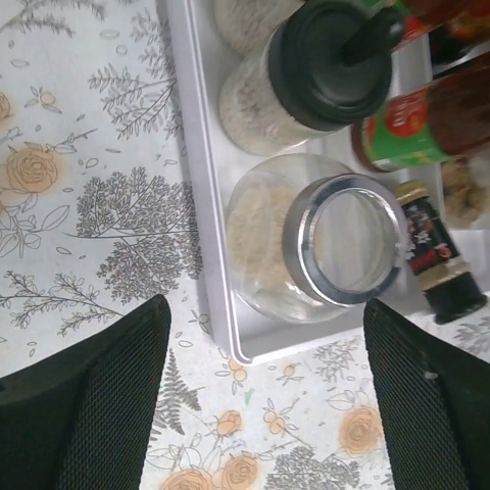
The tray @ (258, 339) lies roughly 17.6 cm from the fingertips.
